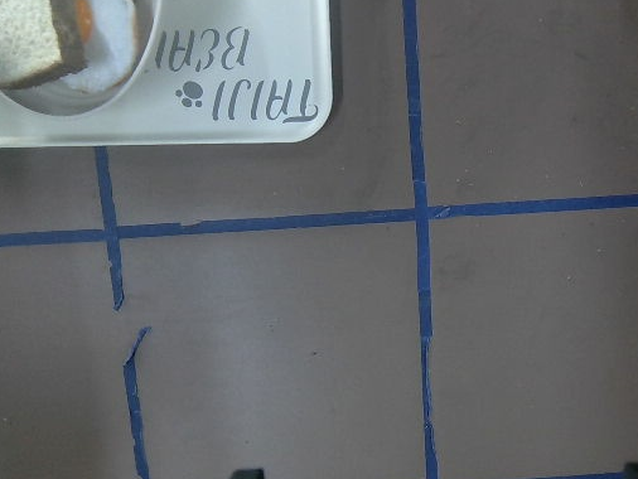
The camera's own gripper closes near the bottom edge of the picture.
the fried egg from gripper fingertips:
435 millimetres
